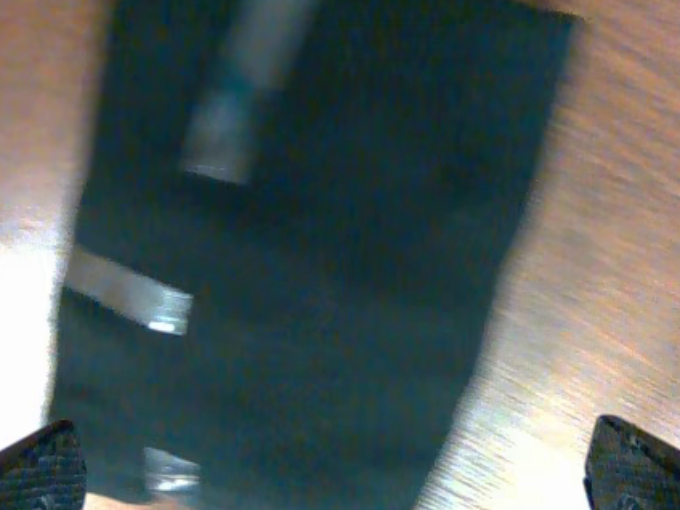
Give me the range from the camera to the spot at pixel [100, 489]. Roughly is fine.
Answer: 170 millimetres.
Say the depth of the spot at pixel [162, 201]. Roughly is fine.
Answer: 131 millimetres.
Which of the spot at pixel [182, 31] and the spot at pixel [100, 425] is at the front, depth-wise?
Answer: The spot at pixel [182, 31].
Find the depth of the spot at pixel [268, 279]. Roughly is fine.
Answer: 128 millimetres.
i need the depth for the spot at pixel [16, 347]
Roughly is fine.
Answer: 216 millimetres.
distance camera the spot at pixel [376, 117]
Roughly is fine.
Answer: 125 millimetres.
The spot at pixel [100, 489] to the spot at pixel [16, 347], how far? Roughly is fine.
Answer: 83 millimetres.
